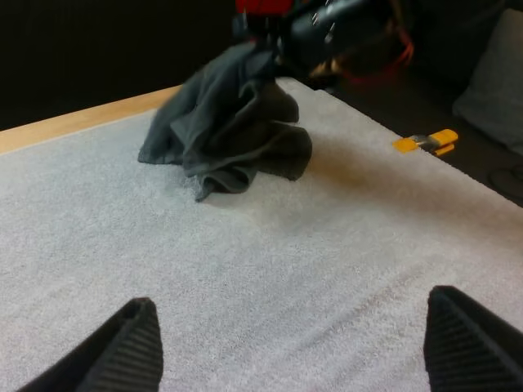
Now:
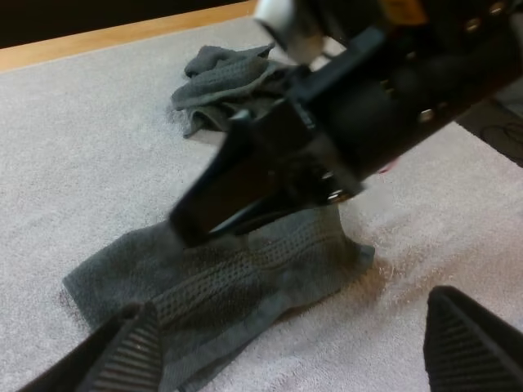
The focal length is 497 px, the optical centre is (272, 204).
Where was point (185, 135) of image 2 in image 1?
[197, 199]
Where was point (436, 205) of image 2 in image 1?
[447, 255]
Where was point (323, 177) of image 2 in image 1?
moved
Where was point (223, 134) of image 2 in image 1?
[233, 195]
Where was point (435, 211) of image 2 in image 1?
[446, 261]
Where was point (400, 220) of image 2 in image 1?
[411, 272]
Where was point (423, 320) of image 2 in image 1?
hidden
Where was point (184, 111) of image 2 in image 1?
[195, 177]
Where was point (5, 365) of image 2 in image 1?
out of view
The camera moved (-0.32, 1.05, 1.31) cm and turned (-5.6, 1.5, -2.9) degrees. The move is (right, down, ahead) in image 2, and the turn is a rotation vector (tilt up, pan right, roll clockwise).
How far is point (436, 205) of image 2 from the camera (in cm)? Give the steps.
Same point in image 1: (447, 255)
Lens distortion: small
Corrected for the turn = (447, 255) rotated by (5.6, -1.5, 2.9) degrees = (430, 214)
Shift in y = 214 - 205 = 9 px, too small to triangulate
Estimated depth ≈ 57.2 cm
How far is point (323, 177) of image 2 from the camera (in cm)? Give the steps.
Same point in image 1: it moved, so can't triangulate
Estimated depth ≈ 23.8 cm
